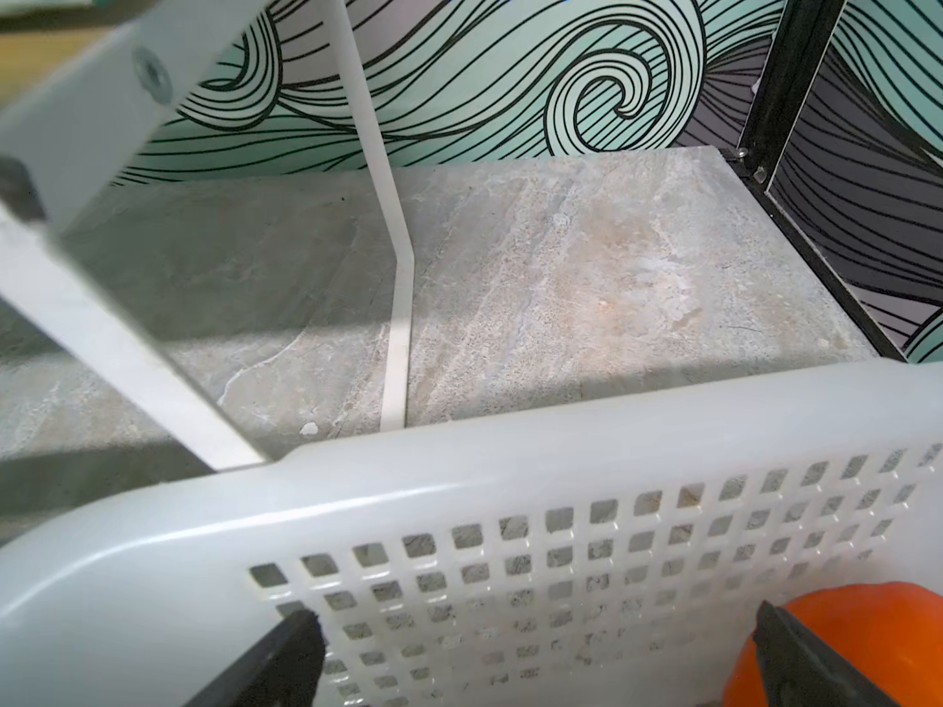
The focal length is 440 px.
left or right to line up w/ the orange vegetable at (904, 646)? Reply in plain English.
To bring the tool in line with the orange vegetable at (904, 646), nudge it right.
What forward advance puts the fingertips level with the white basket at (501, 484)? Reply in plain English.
The approach depth from the fingertips to the white basket at (501, 484) is about 9 mm.
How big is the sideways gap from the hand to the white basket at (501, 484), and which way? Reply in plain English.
The left-right offset of the white basket at (501, 484) with respect to the end effector is 5 mm left.
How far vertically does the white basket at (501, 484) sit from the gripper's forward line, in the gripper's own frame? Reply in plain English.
In the wrist view, the vertical jog that puts the tool tip in line with the white basket at (501, 484) is 30 mm up.
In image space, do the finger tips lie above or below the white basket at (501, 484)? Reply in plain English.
In the photo, the finger tips are below the white basket at (501, 484).
